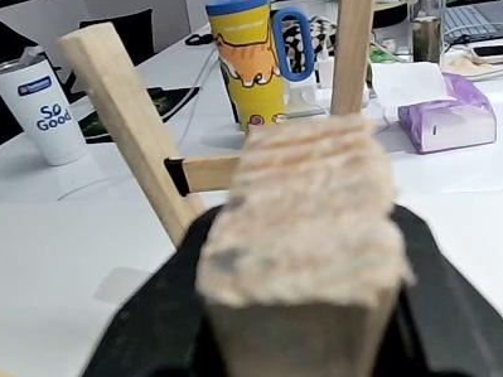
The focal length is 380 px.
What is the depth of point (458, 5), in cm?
115.7
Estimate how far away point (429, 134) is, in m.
0.48
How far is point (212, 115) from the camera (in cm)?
73.7
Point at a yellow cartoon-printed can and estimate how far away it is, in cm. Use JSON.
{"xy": [241, 20], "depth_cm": 47.8}
